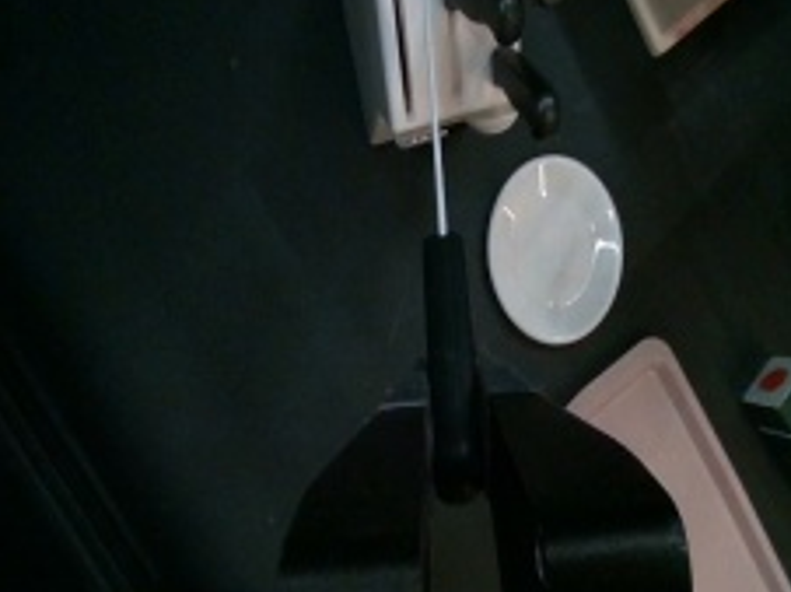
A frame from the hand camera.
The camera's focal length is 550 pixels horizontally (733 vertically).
How much is the width of the white plate @ (558, 243)? Answer in centimetres. Leave out the unit.
9.3

How far is the pink cutting board @ (712, 534) away from the white plate @ (558, 243)? Answer in centimetres. Leave out the unit.
19.2

